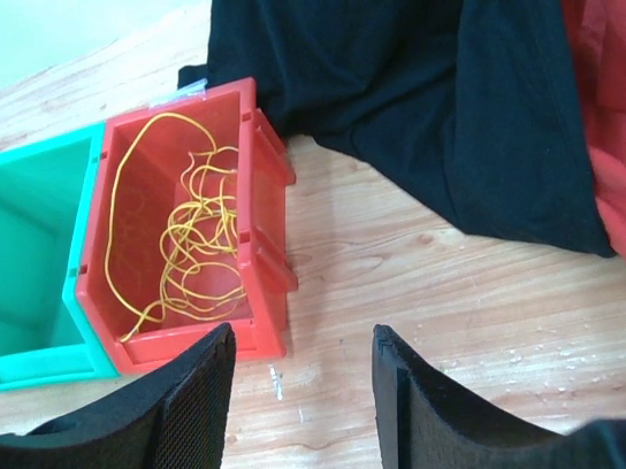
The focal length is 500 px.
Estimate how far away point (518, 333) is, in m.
0.289
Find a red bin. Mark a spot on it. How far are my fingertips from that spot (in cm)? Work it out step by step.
Where the fingertips would meet: at (304, 338), depth ≈ 14.9 cm
Red bin: at (120, 270), depth ≈ 33.4 cm
Ahead = object depth − fingertip depth = 33.4 − 14.9 = 18.5 cm
Right of the fingertips ≈ -13.2 cm
Down from the fingertips ≈ -2.1 cm
Straight-line distance = √(ahead² + right² + down²) = √(18.5² + (-13.2)² + (-2.1)²) = 22.8 cm
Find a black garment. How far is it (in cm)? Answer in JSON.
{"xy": [425, 85], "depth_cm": 35.5}
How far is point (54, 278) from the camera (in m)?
0.425
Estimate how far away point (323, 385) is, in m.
0.315
